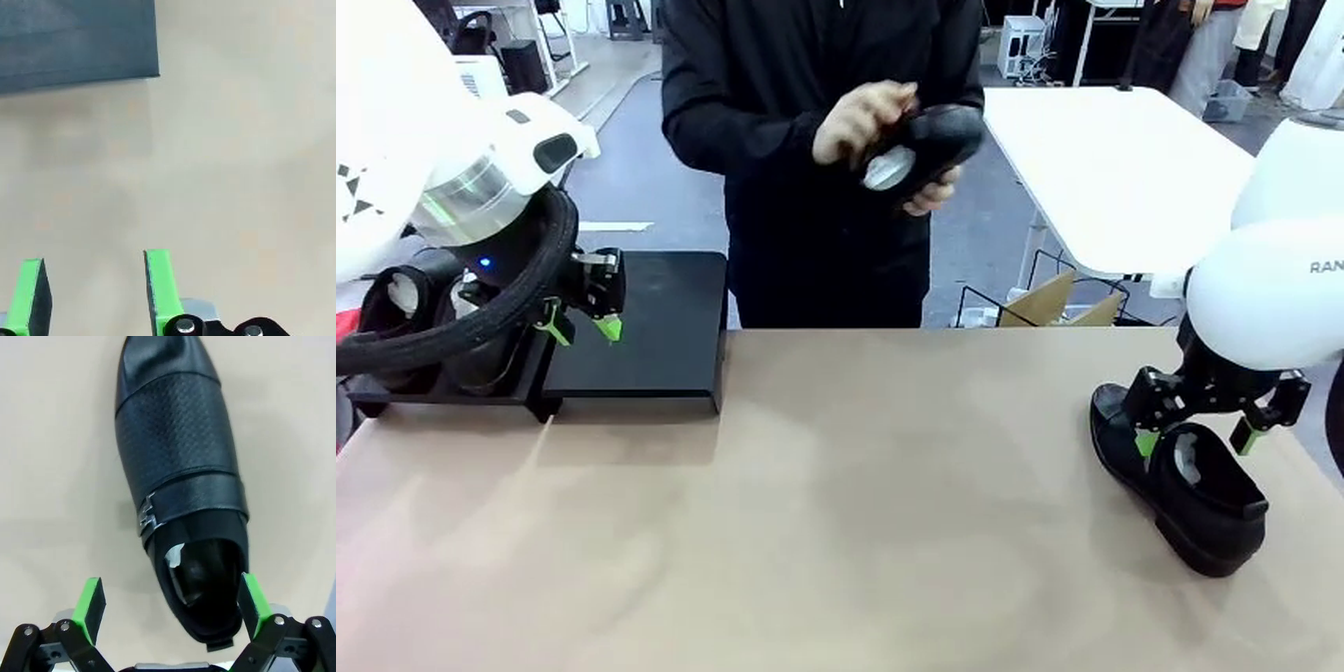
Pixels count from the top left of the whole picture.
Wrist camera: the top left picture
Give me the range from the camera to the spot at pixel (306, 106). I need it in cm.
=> Around 44.1 centimeters.
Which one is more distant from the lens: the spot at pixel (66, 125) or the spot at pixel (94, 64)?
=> The more distant is the spot at pixel (66, 125).
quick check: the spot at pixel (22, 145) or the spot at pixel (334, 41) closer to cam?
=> The spot at pixel (22, 145) is closer to the camera.
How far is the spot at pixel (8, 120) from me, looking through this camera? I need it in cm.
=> Its depth is about 35.6 centimeters.
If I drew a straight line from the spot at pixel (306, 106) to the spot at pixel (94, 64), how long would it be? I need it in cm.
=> The distance is about 24.3 centimeters.
